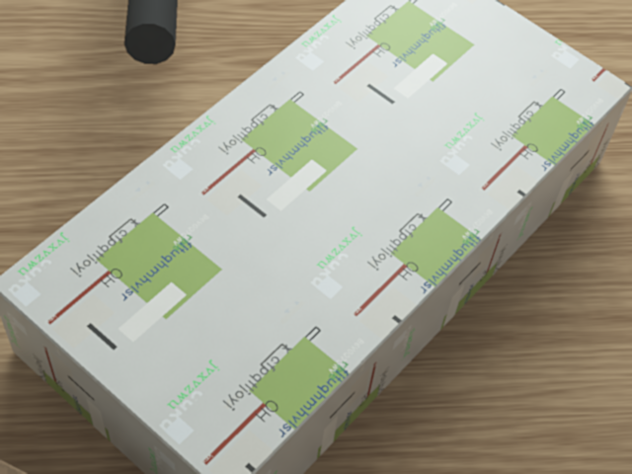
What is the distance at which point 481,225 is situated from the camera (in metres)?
0.462

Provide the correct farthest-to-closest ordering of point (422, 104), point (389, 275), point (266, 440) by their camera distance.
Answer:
point (422, 104) → point (389, 275) → point (266, 440)

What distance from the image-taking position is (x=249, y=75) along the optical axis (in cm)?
57.1

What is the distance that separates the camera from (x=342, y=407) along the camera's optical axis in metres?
0.443

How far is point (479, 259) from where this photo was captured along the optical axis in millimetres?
474

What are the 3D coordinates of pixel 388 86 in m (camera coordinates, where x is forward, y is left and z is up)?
(0.499, -0.031, 0.065)

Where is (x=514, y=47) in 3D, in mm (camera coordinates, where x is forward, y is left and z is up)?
(515, -89, 84)

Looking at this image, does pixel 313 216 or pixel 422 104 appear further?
pixel 422 104

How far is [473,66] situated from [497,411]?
15.0 centimetres

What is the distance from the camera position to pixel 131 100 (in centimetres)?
55.9

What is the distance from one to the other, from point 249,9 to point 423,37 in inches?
4.65

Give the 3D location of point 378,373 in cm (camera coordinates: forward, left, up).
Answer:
(45.7, -2.5, -5.4)

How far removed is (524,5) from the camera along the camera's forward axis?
0.608 meters

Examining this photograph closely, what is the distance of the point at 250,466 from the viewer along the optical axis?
402 millimetres

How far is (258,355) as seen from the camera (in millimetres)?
425

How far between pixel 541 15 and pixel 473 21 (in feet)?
0.317

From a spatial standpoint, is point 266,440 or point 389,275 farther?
point 389,275

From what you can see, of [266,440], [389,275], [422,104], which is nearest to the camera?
[266,440]

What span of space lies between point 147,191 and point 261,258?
5.5 centimetres

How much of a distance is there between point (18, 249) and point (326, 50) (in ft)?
0.531

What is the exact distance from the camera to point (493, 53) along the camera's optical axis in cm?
51.3

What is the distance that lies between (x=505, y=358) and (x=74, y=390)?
181 millimetres
